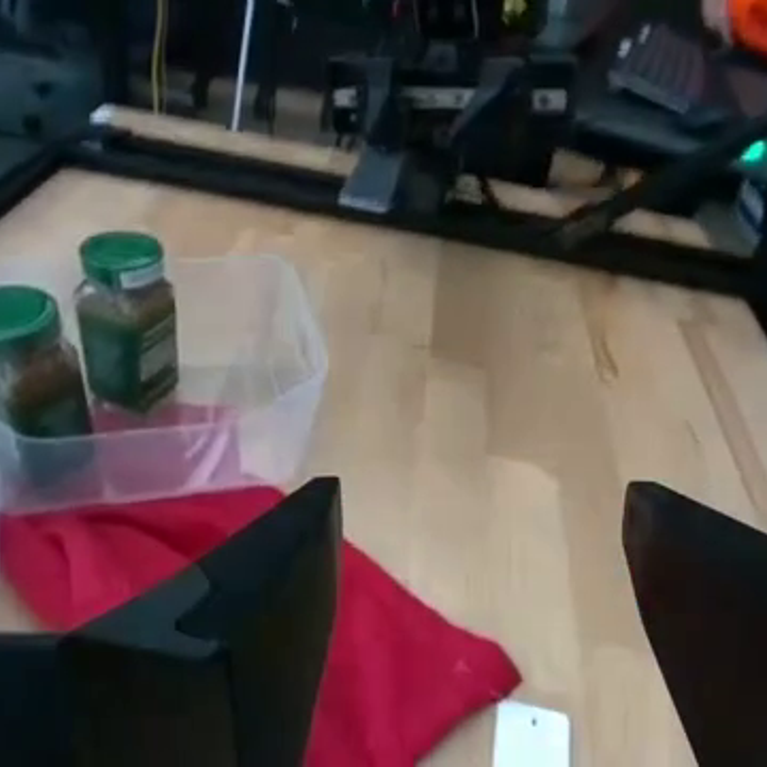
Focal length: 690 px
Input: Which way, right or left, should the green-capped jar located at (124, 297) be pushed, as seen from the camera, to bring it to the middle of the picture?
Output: right
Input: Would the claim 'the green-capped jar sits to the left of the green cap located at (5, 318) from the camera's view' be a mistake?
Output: yes
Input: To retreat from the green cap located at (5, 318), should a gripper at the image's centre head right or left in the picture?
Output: right
